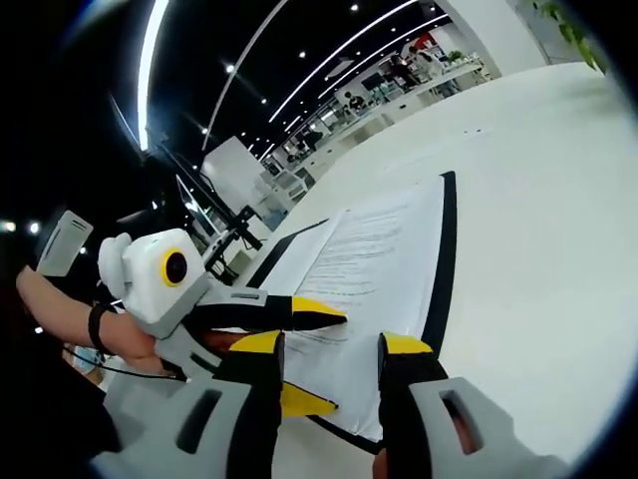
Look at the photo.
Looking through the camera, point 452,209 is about 0.197 m away.
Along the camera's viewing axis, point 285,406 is 0.092 m out.
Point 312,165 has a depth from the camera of 2.864 m.
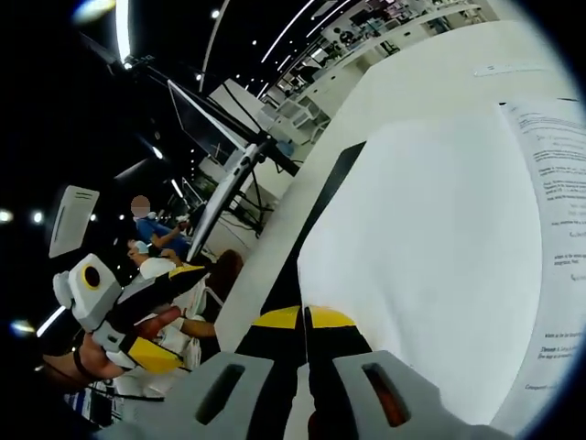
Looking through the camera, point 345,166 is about 0.303 m away.
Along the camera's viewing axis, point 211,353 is 0.601 m out.
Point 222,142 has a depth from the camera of 0.365 m.
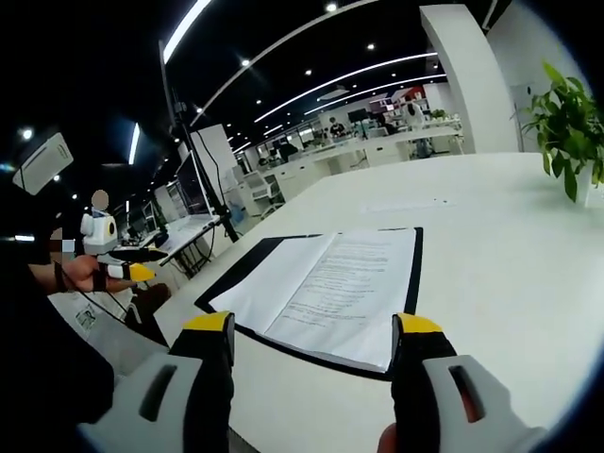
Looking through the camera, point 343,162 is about 3.548 m away.
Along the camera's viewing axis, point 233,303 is 0.370 m out.
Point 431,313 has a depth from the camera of 0.206 m.
